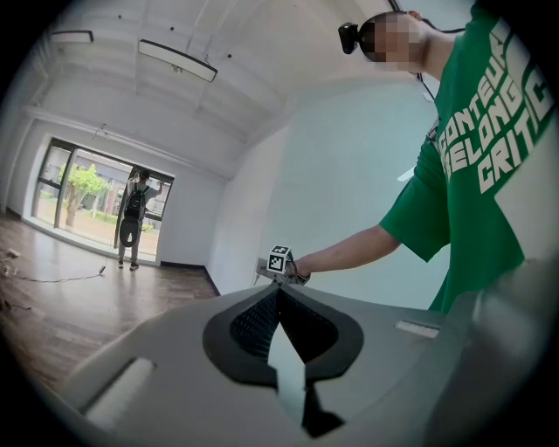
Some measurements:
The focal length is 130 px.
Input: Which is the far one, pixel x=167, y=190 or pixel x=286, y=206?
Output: Pixel x=167, y=190
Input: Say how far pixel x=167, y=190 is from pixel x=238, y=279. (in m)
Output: ~2.21 metres
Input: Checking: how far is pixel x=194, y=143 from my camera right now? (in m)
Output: ~2.14 metres
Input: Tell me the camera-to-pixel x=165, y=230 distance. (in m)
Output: ~1.99 metres
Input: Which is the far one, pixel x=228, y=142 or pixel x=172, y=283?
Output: Pixel x=228, y=142
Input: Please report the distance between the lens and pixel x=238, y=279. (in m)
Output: ~1.46 metres
